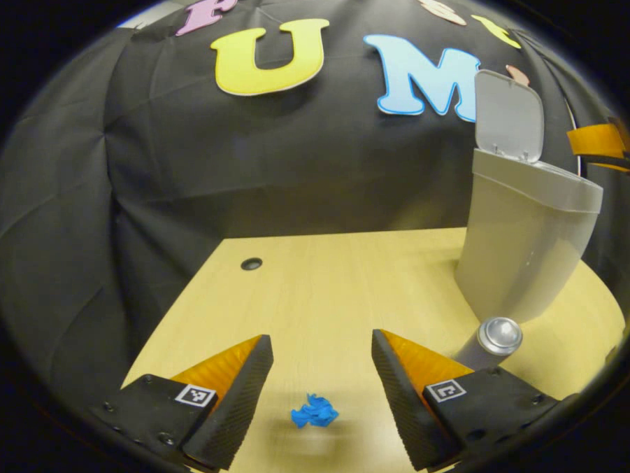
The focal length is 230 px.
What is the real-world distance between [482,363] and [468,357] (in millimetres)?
32

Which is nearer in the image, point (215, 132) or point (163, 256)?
point (215, 132)

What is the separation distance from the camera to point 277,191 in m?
0.580

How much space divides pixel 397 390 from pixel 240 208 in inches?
24.20

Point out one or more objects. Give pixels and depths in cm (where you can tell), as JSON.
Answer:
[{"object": "small crumpled blue paper", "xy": [314, 411]}, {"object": "light wooden desk", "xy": [318, 289], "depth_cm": 43.3}, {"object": "silver pop can", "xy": [489, 341], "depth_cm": 16.5}, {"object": "grey bin", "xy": [524, 240]}]

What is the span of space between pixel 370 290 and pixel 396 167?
356 mm

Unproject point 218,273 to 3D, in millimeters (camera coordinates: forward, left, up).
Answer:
(504, 237, -103)

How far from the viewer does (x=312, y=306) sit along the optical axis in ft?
1.281

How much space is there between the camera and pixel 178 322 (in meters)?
0.354

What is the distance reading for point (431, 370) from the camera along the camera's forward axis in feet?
0.258

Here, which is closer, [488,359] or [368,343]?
[488,359]

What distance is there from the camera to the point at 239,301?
1.356 ft

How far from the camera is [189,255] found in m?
0.698

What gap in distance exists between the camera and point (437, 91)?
40.2cm

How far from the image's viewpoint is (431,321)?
31.9 cm

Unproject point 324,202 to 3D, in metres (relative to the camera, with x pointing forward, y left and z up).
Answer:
(0.589, -0.026, 0.103)

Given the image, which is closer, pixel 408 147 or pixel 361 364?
pixel 361 364

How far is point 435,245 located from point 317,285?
1.113 feet
